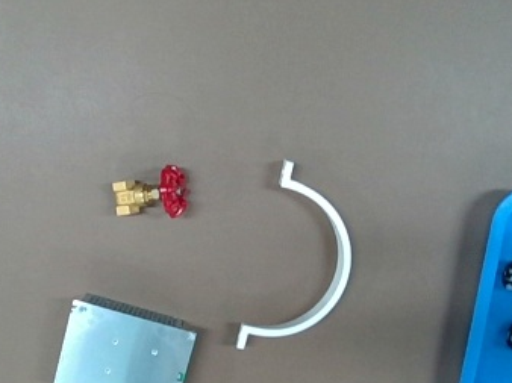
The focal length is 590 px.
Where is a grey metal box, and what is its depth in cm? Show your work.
Pixel: (126, 353)
Edge pixels: (64, 338), (185, 372)
Apparent span = √((185 − 64)² + (372 − 338)²) = 126 px
Real span ≈ 13.0 cm
Depth = focal length × real span ÷ apparent span = 590 × 13.0 ÷ 126 = 60.9 cm
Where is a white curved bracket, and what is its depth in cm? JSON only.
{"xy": [344, 262], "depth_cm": 59.3}
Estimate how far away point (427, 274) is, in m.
0.613
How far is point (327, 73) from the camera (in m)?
0.583
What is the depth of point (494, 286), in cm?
61.1
